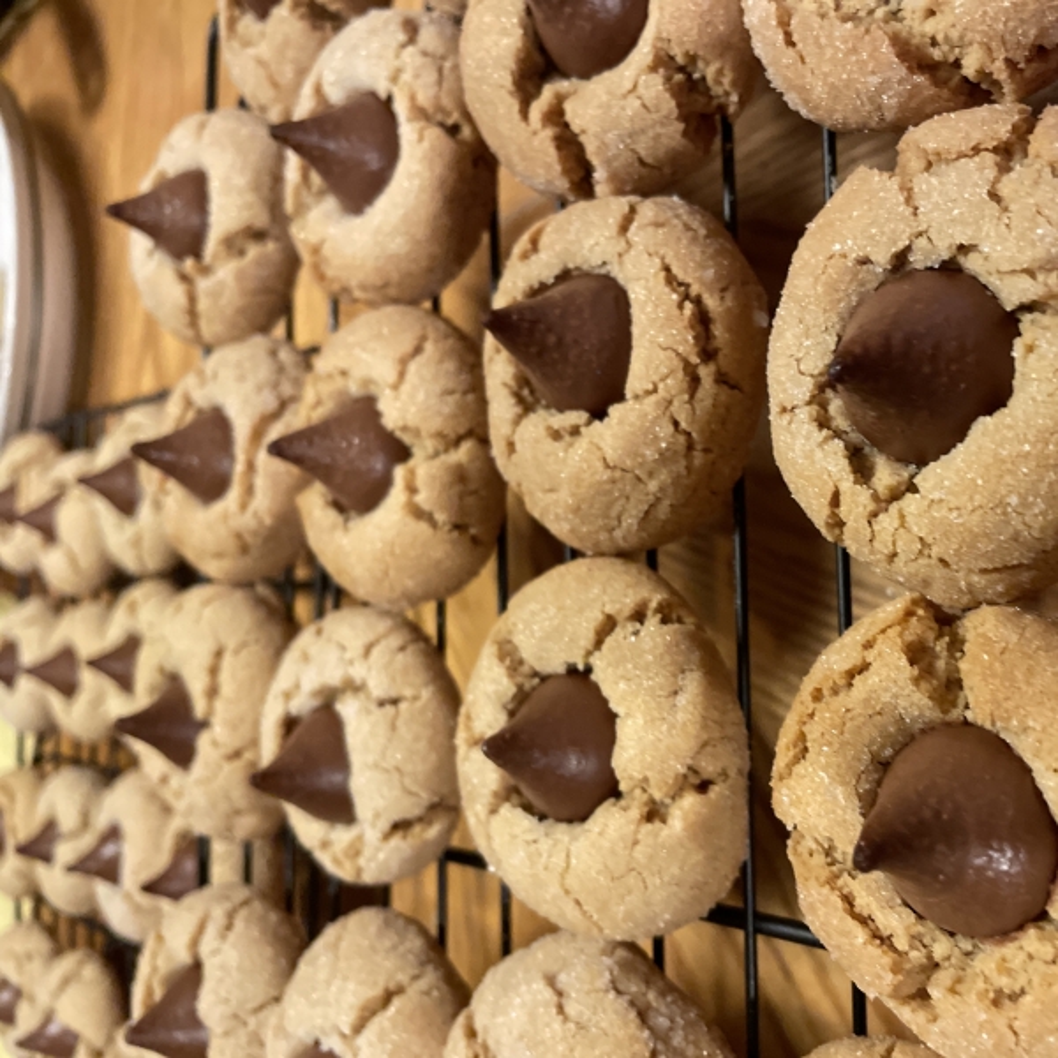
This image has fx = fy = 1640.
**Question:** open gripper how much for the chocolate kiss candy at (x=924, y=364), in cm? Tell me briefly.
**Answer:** roughly 2.2 centimetres

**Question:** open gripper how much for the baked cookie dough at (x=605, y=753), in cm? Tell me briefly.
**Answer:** roughly 4.9 centimetres

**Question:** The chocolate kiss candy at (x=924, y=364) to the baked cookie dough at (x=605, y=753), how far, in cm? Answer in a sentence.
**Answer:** It comes to 6.7 centimetres.

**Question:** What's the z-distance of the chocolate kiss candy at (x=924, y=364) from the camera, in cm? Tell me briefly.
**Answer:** Somewhere near 18.1 centimetres.

